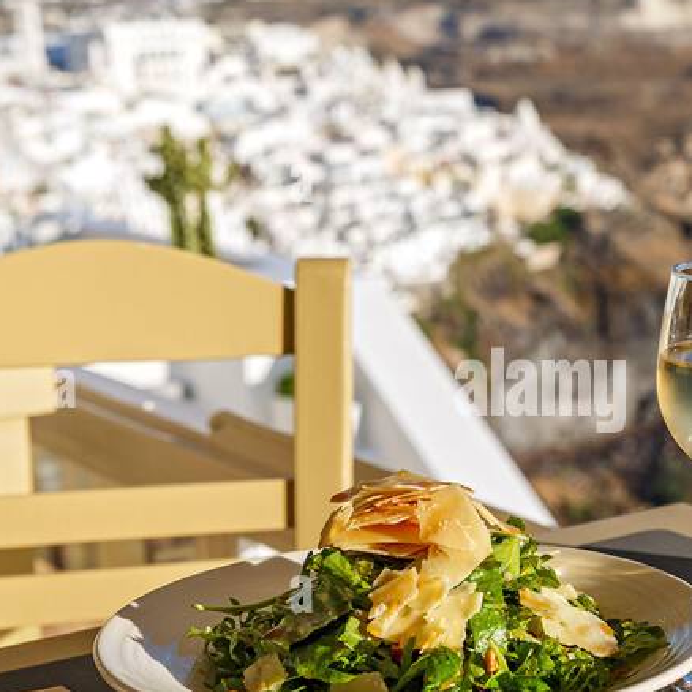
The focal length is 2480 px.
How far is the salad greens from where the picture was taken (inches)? 38.2
